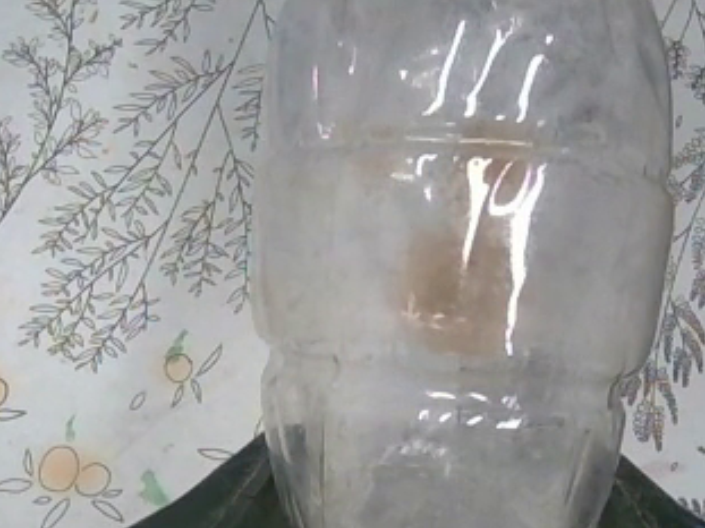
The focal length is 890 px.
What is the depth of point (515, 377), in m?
0.093
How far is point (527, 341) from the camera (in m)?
0.093
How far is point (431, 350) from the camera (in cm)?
9.3
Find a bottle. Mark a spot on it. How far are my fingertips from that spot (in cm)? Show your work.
Where the fingertips would meet: pixel (438, 453), depth ≈ 14.9 cm
Bottle: pixel (461, 207), depth ≈ 9.3 cm
Ahead = object depth - fingertip depth = 9.3 - 14.9 = -5.6 cm
Right of the fingertips ≈ 0.3 cm
Down from the fingertips ≈ -3.2 cm
Total distance = √(ahead² + right² + down²) = √((-5.6)² + 0.3² + (-3.2)²) = 6.5 cm
